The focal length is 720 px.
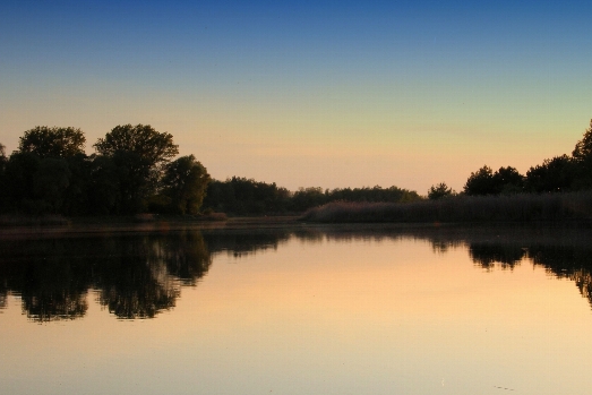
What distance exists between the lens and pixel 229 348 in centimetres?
942

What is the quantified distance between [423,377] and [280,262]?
1320 cm

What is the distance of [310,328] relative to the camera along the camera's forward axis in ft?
34.3

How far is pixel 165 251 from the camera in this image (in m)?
26.0

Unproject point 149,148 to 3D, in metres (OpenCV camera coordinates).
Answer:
(-15.45, -5.15, 76.29)

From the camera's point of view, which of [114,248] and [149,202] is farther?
[149,202]

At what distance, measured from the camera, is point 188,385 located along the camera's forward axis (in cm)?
772

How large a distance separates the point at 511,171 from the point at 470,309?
5228 cm

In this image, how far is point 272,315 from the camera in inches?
460

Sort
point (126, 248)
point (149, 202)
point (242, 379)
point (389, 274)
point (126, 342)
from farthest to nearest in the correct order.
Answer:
point (149, 202) > point (126, 248) > point (389, 274) > point (126, 342) > point (242, 379)

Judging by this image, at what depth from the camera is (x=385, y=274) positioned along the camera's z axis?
16.9 m

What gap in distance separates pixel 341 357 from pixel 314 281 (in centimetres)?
723

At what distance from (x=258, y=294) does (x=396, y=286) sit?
285 centimetres

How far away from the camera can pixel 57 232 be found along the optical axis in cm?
4663

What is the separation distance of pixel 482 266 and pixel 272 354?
34.8 feet

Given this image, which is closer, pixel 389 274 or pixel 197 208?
pixel 389 274

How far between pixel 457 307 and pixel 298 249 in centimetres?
1448

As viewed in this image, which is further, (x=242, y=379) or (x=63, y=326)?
(x=63, y=326)

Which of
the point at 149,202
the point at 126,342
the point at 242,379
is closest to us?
the point at 242,379

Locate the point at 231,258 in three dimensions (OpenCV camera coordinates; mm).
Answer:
(-1994, 1890, 22286)

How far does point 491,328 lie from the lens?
397 inches

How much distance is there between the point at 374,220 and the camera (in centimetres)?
5381

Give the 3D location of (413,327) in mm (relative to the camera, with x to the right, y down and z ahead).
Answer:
(1694, 1873, 10333)
